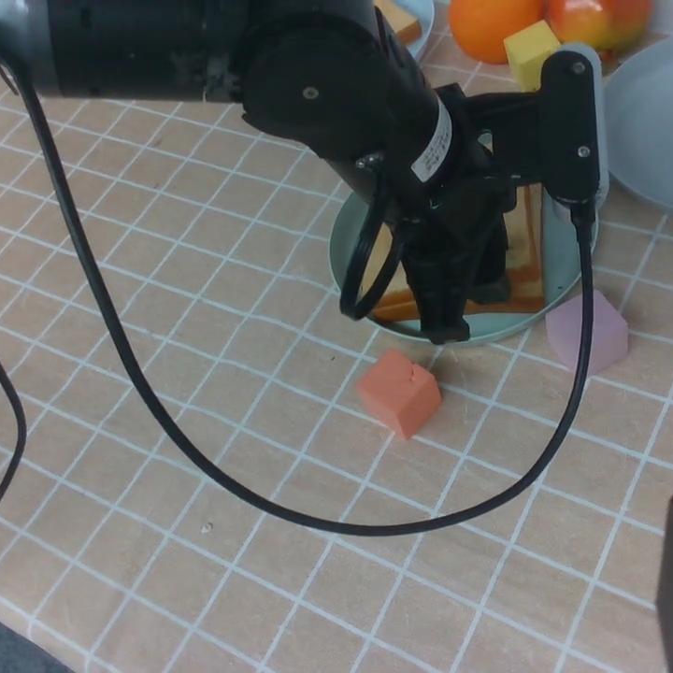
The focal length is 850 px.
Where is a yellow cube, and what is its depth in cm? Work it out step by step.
Position in the image: (531, 45)
Opposite edges: (511, 69), (560, 44)
Size in the image = √((560 − 511)² + (69 − 44)²) = 55 px
Physical size ≈ 4.0 cm
Distance = focal length × physical size ÷ size in the image = 850 × 4.0 ÷ 55 = 61.8 cm
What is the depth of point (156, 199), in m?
0.70
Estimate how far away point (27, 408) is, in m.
0.61
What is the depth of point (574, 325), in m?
0.51
